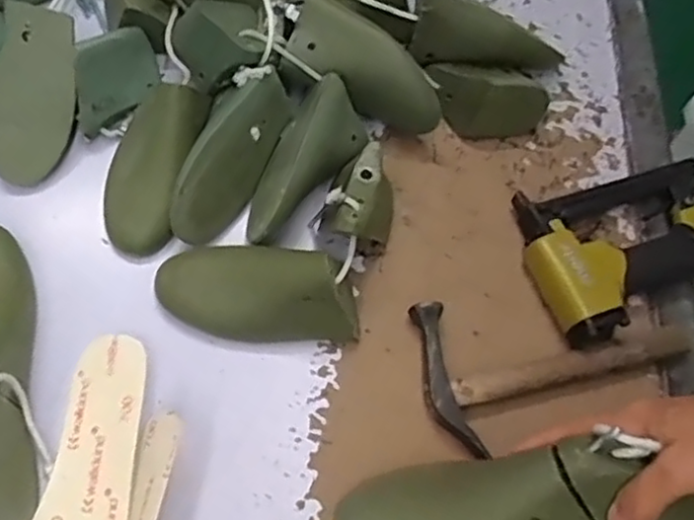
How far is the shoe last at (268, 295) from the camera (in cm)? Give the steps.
Edge pixels: (155, 292), (355, 298)
True span: about 17.1 cm
Span in pixels = sqrt((355 - 155)^2 + (298 - 292)^2) = 200 px
Focal length: about 690 px
Depth = focal length * true span / span in pixels = 690 * 17.1 / 200 = 59.0 cm
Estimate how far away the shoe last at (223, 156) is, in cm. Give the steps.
Edge pixels: (273, 68), (185, 244)
True span: about 18.0 cm
Span in pixels = sqrt((273 - 185)^2 + (244 - 68)^2) = 197 px
Depth = focal length * true span / span in pixels = 690 * 18.0 / 197 = 63.0 cm
